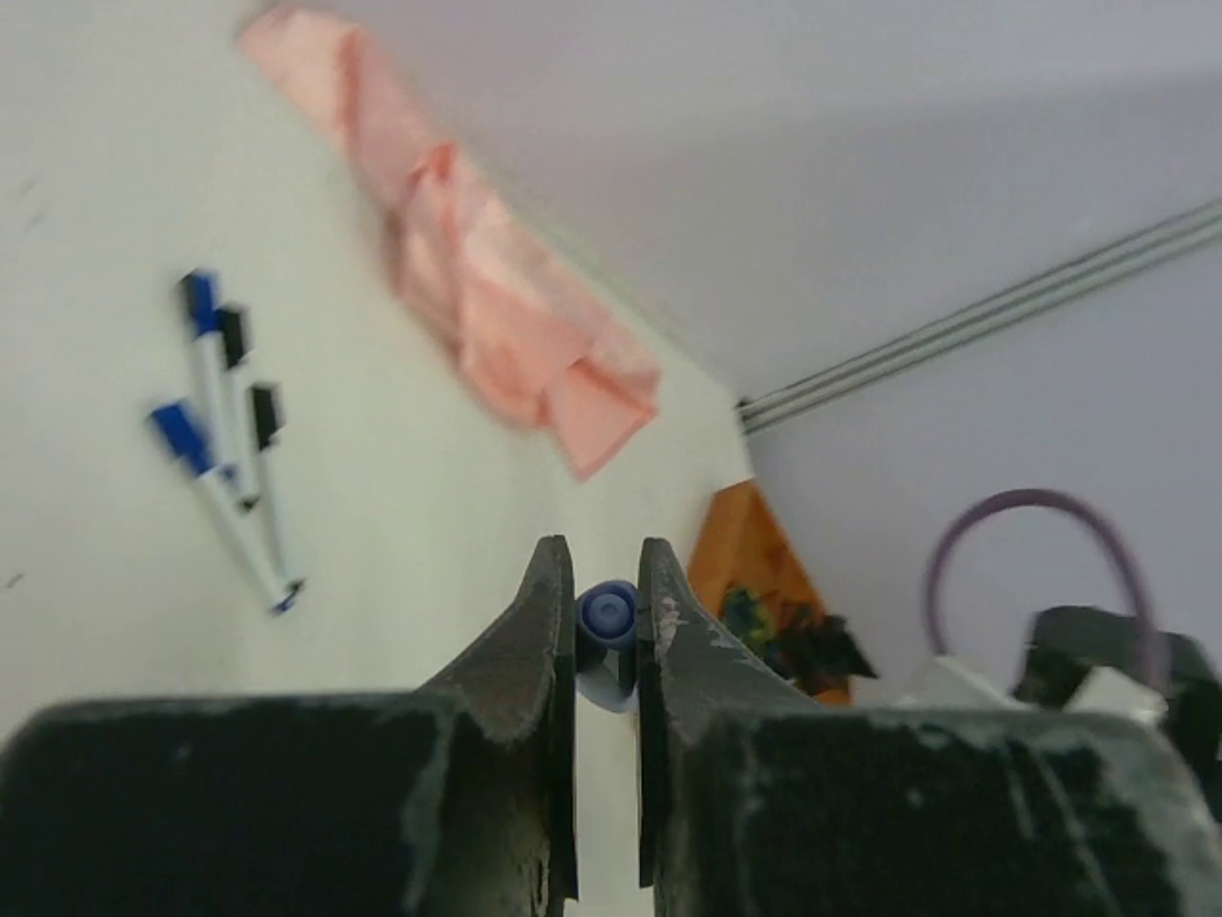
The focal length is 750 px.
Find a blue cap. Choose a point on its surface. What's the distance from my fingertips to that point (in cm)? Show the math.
Where the fingertips would meet: pixel (610, 553), depth: about 14.9 cm
Blue cap: pixel (184, 440), depth: about 32.0 cm
Ahead = object depth - fingertip depth = 32.0 - 14.9 = 17.1 cm
Right of the fingertips: about -18.7 cm
Down from the fingertips: about -2.7 cm
Straight-line distance = sqrt(ahead^2 + right^2 + down^2) = sqrt(17.1^2 + (-18.7)^2 + (-2.7)^2) = 25.5 cm
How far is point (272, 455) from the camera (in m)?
0.36
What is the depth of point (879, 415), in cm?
96.3
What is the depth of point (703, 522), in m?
0.78
